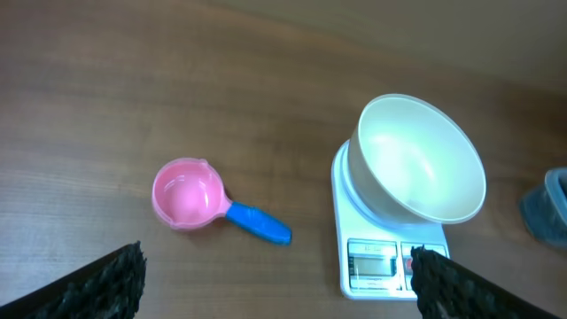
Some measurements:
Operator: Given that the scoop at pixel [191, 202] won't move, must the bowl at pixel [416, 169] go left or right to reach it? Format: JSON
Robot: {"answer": "left"}
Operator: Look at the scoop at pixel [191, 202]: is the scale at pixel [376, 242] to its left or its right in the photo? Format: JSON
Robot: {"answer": "right"}
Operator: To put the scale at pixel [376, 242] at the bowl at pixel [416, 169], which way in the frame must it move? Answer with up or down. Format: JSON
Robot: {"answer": "up"}
